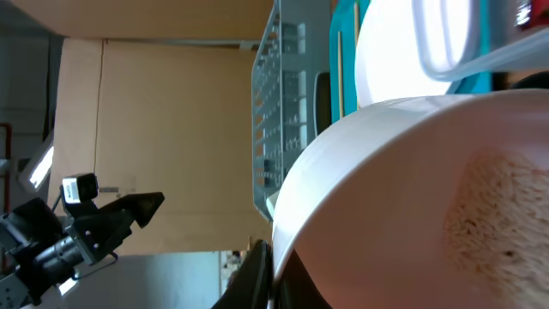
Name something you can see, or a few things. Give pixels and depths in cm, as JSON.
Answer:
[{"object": "bowl", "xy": [412, 197], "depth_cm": 13.2}]

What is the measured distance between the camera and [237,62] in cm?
112.7

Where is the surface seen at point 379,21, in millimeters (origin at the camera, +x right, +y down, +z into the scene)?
(143, -174, 367)

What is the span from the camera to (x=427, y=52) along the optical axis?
0.168 metres

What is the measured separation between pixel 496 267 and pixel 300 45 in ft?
1.632

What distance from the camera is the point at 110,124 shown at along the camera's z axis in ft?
3.337

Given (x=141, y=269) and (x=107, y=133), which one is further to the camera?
(x=141, y=269)

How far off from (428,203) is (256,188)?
0.873 m

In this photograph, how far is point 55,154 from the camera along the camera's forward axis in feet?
3.194

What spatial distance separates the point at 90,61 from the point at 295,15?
0.866 m

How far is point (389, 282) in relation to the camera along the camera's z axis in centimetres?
13.3

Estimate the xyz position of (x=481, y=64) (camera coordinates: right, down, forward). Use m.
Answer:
(0.107, -0.045, 0.140)

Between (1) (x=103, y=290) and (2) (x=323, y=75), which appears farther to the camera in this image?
(1) (x=103, y=290)

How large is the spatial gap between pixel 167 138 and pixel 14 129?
3437 millimetres

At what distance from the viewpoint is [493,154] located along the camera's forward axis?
11.7 centimetres

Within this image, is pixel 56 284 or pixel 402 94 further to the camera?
pixel 56 284

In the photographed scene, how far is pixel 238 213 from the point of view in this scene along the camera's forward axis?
1086 millimetres

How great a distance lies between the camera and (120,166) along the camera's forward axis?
1013 millimetres
